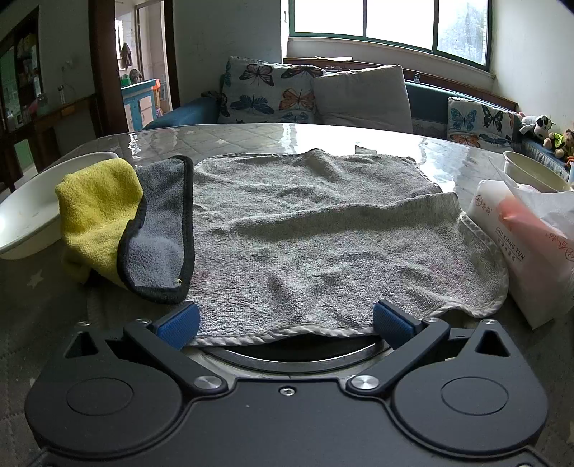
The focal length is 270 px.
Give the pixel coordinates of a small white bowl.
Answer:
(531,174)

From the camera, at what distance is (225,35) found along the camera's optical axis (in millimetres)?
1383

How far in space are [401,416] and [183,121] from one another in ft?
4.343

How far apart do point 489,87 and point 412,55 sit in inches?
36.76

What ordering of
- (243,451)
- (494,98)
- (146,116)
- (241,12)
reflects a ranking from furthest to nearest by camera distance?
(146,116), (494,98), (241,12), (243,451)

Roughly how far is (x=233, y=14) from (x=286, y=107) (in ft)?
2.753

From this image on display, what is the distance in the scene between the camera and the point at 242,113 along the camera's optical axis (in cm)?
141.4

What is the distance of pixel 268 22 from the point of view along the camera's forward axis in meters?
1.317

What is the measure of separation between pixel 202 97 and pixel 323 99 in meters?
0.754

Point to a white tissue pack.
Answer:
(520, 244)

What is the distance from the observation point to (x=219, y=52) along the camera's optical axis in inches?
57.45

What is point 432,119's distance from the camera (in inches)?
56.47

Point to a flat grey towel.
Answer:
(323, 233)

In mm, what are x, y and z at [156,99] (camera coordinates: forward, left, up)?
(2808, 1761, 1803)

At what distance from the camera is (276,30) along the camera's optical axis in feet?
4.452

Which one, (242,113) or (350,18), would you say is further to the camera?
(350,18)

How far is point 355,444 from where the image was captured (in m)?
0.035

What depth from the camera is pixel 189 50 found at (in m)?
1.442

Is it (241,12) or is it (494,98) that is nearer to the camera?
(241,12)

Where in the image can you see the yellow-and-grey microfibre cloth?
(122,222)

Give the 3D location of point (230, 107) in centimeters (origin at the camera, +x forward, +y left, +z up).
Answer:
(141.6, 35.8, 77.0)
